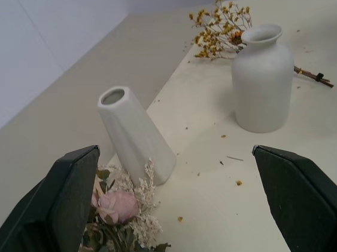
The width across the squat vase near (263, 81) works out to 7.2 centimetres.
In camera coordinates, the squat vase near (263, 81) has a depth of 29.1 centimetres.
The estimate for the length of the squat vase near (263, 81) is 14.7 centimetres.
